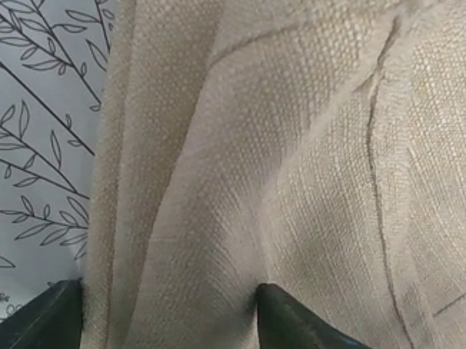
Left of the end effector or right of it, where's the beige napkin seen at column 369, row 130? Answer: Right.
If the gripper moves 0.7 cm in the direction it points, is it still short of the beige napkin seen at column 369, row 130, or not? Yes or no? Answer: Yes.
